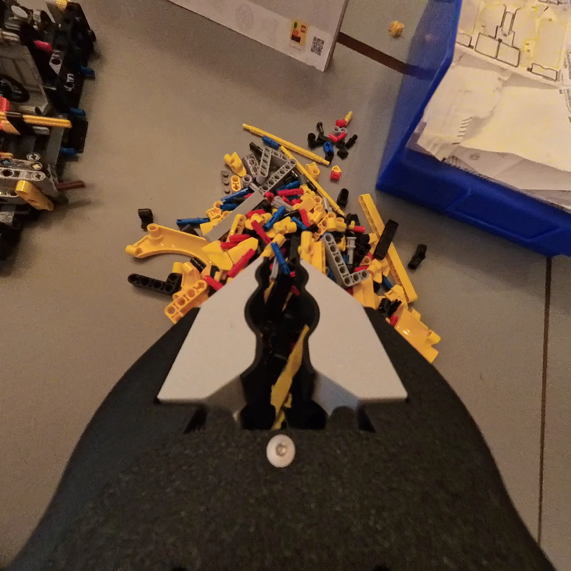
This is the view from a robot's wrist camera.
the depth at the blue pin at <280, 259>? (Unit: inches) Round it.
Roughly 6 inches.

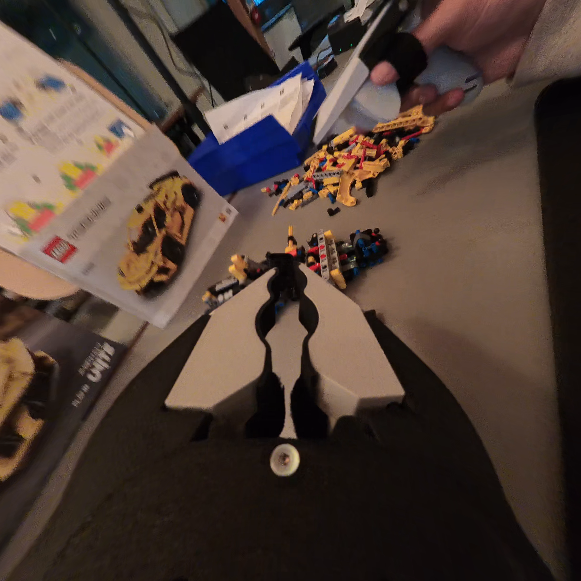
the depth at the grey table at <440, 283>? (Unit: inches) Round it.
Roughly 8 inches.

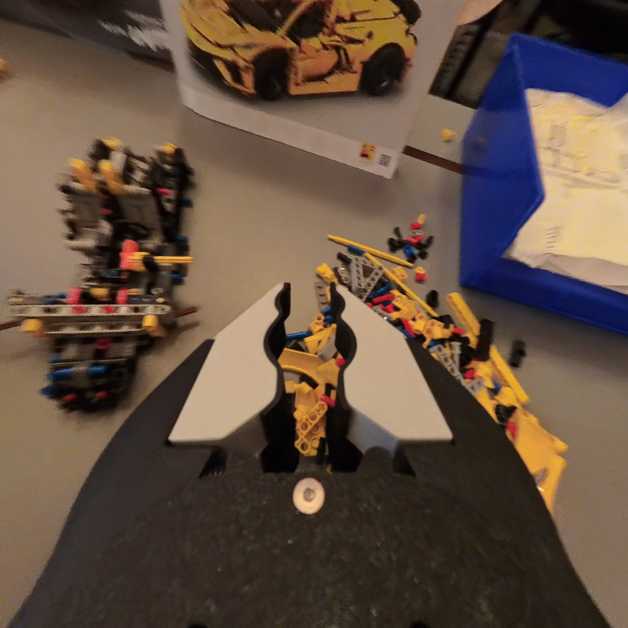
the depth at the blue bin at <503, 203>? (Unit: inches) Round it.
Roughly 8 inches.

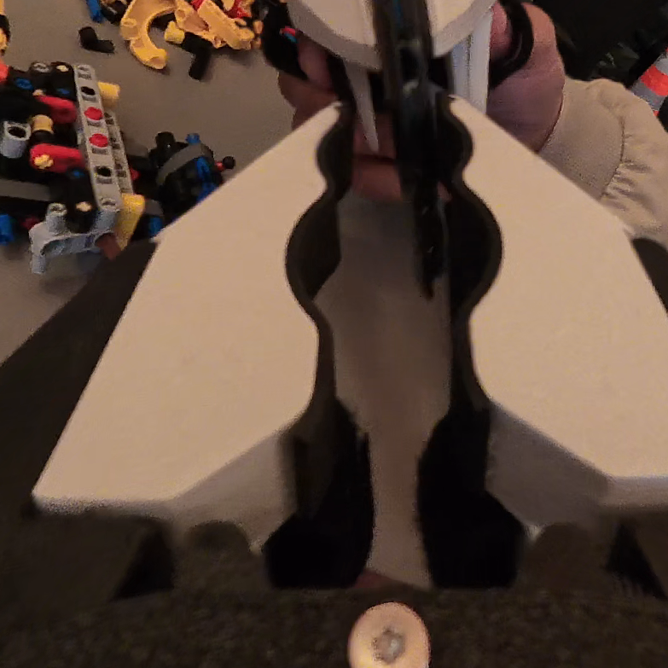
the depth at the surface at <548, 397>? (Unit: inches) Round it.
Roughly 3 inches.

